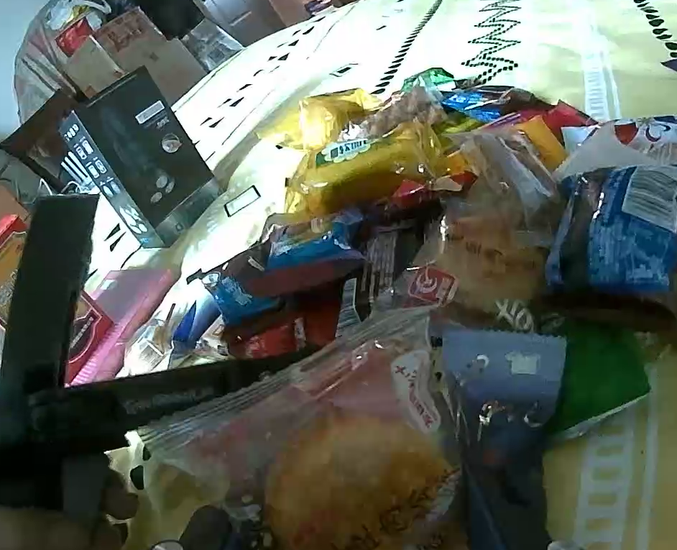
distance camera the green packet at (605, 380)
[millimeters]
Its depth is about 135 mm.
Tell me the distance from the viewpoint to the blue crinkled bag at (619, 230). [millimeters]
Around 132 mm.
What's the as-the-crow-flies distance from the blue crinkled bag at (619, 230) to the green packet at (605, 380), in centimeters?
~5.5 cm
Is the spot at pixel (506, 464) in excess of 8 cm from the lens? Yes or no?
yes
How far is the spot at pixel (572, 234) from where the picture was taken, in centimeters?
The depth is 14.7 cm.
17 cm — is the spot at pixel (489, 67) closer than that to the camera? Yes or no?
no
